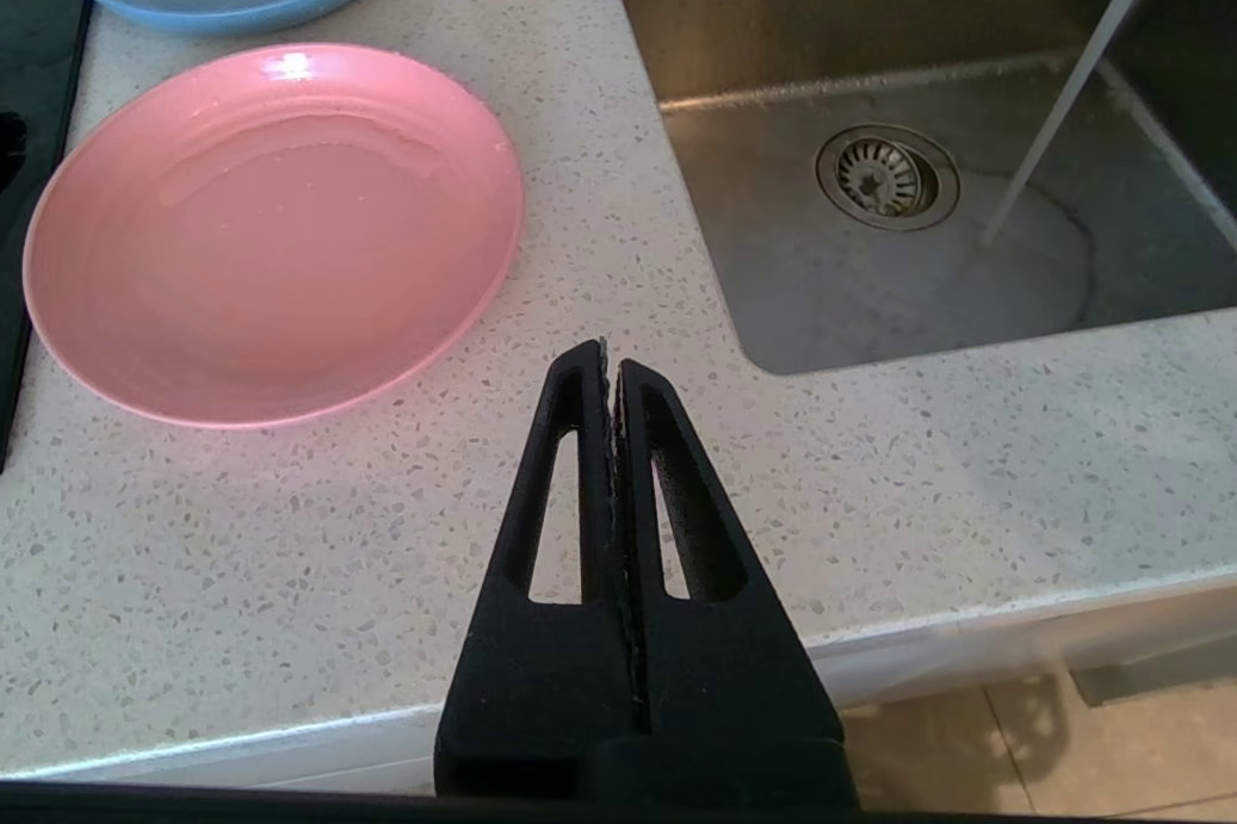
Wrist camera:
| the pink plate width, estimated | 8 inches. |
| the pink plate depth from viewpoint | 14 inches. |
